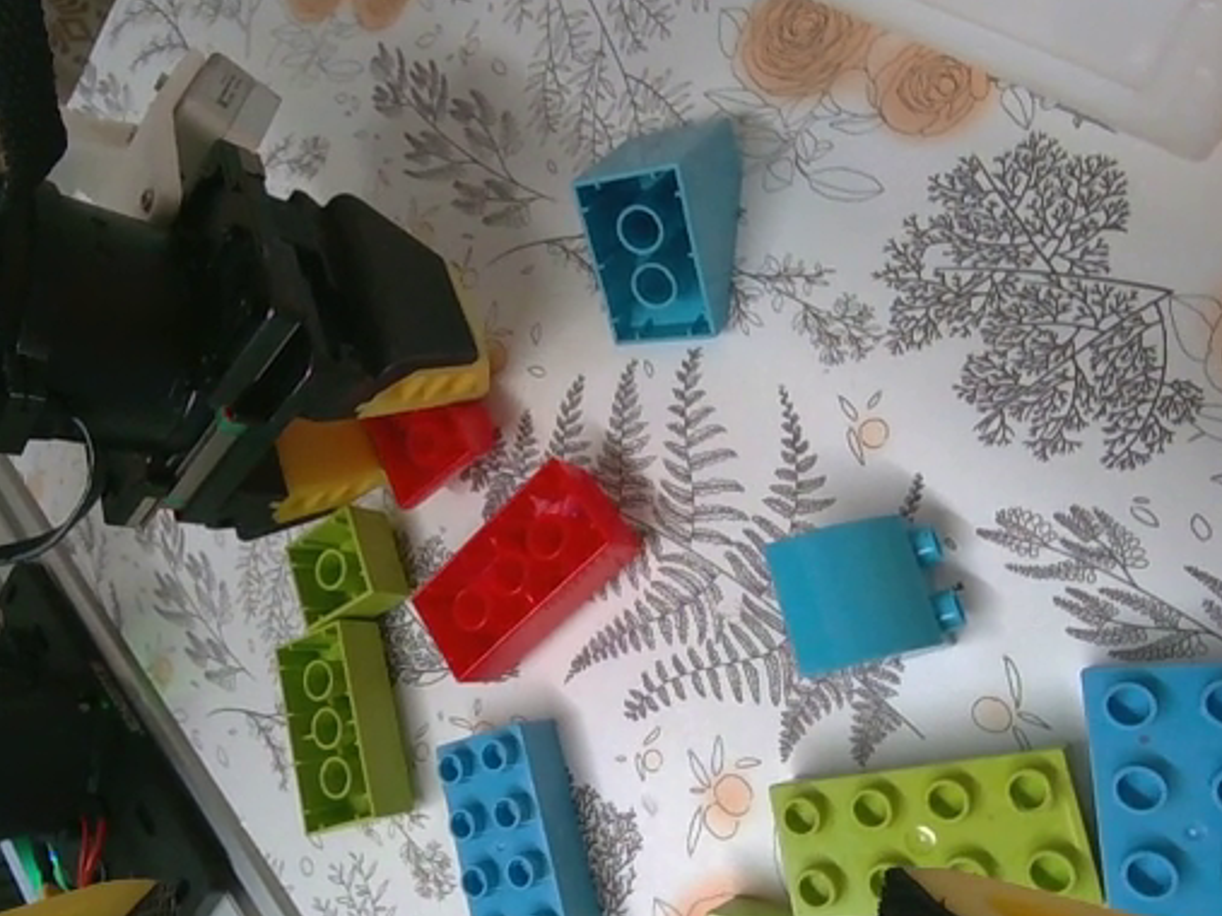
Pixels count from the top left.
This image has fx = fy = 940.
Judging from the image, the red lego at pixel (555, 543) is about 6.6 centimeters long.
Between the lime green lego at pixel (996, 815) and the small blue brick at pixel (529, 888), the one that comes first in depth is the lime green lego.
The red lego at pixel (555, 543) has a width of 3.6 centimeters.
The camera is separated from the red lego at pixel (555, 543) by 26.5 centimeters.
